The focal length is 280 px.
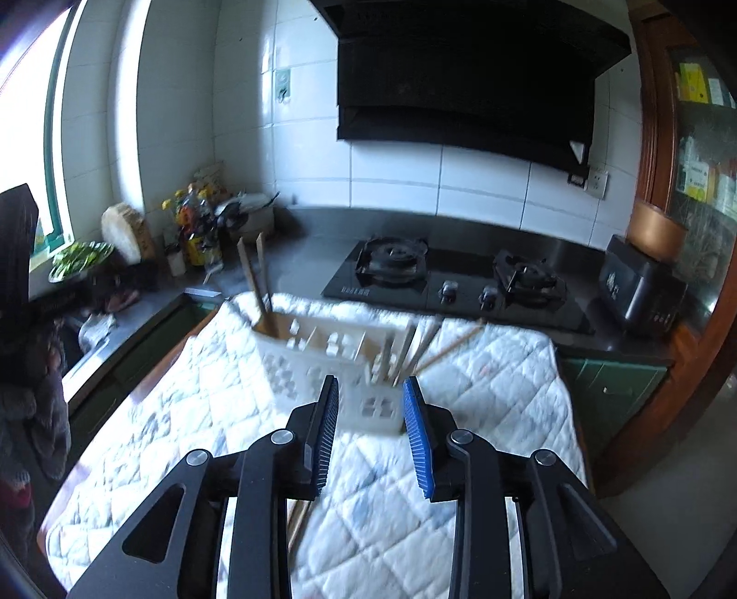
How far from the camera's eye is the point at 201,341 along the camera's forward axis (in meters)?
0.497

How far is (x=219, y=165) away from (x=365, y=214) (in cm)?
70.5

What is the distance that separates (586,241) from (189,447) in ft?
4.363

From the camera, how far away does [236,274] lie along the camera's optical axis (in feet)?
2.643

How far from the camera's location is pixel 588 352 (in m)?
0.538

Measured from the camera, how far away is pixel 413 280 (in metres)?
0.776

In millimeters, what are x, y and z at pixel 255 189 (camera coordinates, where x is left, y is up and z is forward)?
(477, 531, 1062)

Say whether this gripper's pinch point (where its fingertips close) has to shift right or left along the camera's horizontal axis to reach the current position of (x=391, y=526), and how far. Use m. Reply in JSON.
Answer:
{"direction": "right", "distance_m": 0.026}

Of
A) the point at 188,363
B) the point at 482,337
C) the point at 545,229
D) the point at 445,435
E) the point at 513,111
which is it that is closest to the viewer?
the point at 445,435

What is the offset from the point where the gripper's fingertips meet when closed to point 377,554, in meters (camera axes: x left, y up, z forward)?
(-0.010, -0.218, 0.092)

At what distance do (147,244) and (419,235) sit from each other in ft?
3.044

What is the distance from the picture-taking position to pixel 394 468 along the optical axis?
31.4cm

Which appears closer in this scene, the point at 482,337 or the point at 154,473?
the point at 154,473

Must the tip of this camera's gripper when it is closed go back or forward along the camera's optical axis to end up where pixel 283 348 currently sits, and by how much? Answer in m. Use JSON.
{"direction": "forward", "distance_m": 0.168}

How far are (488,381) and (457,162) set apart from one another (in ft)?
2.518

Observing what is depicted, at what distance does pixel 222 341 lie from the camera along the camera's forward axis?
0.508 meters

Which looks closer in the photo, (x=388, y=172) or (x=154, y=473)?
(x=154, y=473)

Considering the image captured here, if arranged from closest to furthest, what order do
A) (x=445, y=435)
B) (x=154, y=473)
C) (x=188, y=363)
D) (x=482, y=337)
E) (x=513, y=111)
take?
(x=445, y=435) < (x=154, y=473) < (x=188, y=363) < (x=482, y=337) < (x=513, y=111)

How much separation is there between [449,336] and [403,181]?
657 mm

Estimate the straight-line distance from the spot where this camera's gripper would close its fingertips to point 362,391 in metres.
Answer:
0.188

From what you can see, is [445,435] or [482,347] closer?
[445,435]

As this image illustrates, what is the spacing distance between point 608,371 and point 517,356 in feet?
1.221

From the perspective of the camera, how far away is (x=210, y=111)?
0.865 metres

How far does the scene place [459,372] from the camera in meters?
0.455

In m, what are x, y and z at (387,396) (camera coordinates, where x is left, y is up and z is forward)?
(-0.022, -0.094, 0.311)

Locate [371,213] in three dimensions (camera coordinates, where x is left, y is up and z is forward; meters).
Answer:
(-0.015, 0.369, 1.003)

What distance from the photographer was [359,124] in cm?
79.6
